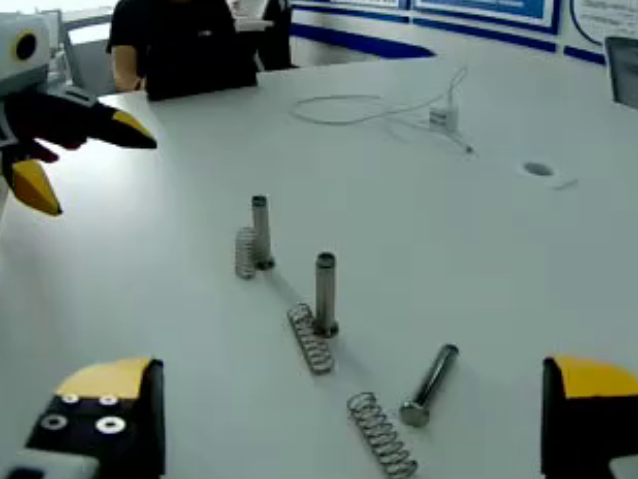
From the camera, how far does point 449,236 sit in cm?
37.2

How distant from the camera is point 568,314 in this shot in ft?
0.905

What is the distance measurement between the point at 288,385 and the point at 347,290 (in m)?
0.095

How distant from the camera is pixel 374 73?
3.118 ft

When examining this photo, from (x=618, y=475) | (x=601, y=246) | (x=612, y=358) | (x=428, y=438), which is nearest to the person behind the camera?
(x=618, y=475)

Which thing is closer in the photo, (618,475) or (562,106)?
(618,475)

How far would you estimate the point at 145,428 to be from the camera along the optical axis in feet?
0.404

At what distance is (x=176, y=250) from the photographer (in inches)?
13.84

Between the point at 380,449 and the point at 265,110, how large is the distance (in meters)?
0.595

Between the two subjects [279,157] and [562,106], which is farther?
[562,106]

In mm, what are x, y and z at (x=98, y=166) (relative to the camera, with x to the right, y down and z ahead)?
(-281, -81, 497)

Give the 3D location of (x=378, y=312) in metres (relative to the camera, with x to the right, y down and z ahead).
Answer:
(0.040, 0.051, 0.293)

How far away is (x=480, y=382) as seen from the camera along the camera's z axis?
0.236m

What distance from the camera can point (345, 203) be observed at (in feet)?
1.396

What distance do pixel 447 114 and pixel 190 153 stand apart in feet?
1.158

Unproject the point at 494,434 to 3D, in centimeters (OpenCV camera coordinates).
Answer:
(8.9, 10.9, 20.4)

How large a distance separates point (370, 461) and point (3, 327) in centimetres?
26.3

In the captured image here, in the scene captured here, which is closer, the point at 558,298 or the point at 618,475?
the point at 618,475

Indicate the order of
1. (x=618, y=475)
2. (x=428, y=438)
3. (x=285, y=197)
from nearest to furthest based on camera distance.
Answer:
(x=618, y=475) < (x=428, y=438) < (x=285, y=197)

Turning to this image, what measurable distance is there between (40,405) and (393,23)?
3330mm

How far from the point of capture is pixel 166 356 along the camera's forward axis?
25.5 cm

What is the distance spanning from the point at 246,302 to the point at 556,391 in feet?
0.707

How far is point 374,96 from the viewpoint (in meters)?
0.781
